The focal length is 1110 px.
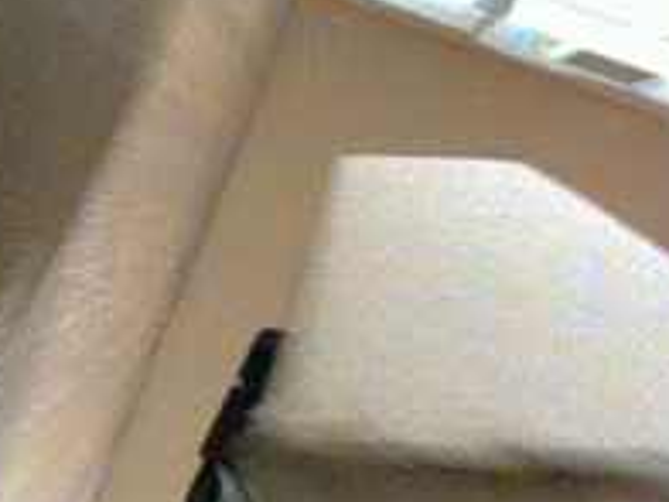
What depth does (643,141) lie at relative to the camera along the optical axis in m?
0.986

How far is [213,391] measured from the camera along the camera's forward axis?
99.0 cm

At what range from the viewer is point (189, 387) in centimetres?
99.0

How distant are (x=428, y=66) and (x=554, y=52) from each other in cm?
10.5

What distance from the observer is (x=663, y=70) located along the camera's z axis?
3.083 feet

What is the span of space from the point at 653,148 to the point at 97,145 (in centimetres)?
72.5

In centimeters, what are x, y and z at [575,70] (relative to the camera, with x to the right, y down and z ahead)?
(18.4, -14.3, 97.0)

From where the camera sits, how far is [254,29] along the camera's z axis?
67.5cm

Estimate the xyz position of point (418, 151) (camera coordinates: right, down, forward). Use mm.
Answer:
(65, -83, 990)

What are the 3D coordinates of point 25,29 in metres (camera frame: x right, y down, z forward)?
(-0.062, -0.045, 0.221)

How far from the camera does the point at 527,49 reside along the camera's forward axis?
3.159 feet

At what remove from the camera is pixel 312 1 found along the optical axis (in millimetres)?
995

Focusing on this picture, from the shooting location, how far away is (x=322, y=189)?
3.255 feet

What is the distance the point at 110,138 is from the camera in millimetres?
357
